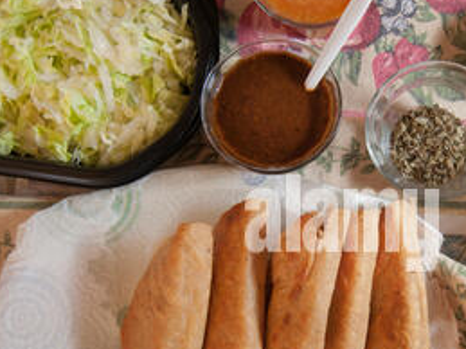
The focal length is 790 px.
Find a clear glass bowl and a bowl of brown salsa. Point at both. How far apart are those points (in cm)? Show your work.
Clear glass bowl: at (452, 99), depth ≈ 60.0 cm
Bowl of brown salsa: at (270, 107), depth ≈ 54.8 cm
Offset in the image plane ≈ 13.4 cm
Depth offset = 60.0 - 54.8 = 5.2 cm
Straight-line distance = √(offset in the image plane² + depth offset²) = √(13.4² + 5.2²) = 14.4 cm
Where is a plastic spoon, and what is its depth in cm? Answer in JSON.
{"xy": [344, 27], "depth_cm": 51.4}
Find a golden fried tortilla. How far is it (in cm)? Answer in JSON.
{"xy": [400, 322], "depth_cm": 53.6}
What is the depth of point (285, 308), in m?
0.531
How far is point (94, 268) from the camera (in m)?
0.554
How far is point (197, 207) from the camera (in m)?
0.565
